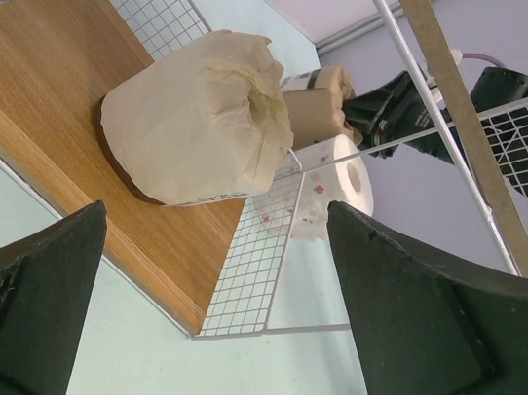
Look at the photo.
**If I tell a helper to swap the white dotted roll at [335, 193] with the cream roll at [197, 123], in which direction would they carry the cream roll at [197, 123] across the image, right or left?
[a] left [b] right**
b

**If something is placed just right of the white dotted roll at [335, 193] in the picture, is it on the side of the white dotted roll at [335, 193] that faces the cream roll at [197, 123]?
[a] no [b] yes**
a

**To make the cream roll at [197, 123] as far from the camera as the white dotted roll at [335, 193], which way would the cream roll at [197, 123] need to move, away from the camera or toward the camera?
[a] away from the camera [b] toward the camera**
a

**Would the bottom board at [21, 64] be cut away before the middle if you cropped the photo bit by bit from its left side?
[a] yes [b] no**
a

